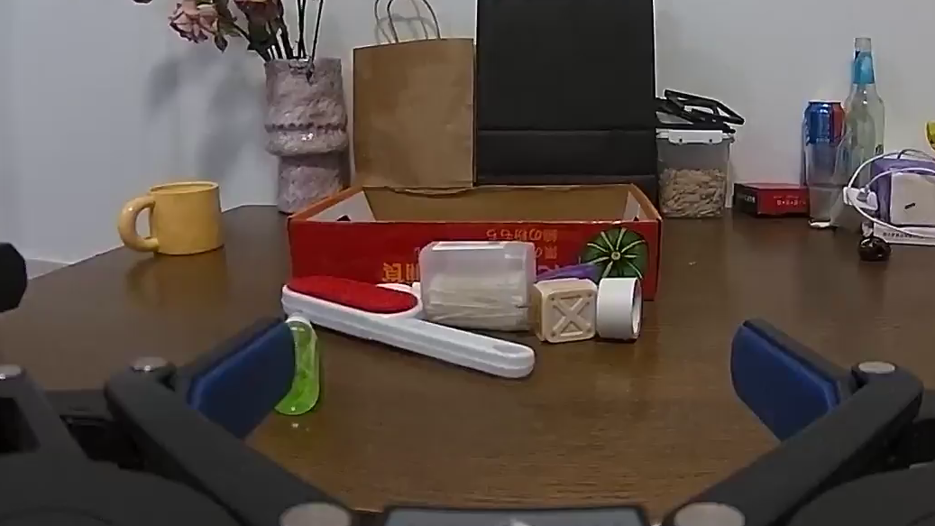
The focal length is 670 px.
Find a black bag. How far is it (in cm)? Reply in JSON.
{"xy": [561, 62], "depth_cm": 92.4}
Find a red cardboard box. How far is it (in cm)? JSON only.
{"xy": [366, 233], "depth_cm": 56.9}
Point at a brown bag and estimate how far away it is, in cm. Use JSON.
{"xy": [411, 87], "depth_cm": 100.9}
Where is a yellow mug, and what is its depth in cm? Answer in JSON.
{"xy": [186, 221], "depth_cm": 72.6}
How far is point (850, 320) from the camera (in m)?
0.483
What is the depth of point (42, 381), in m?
0.368
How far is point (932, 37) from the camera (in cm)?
93.6
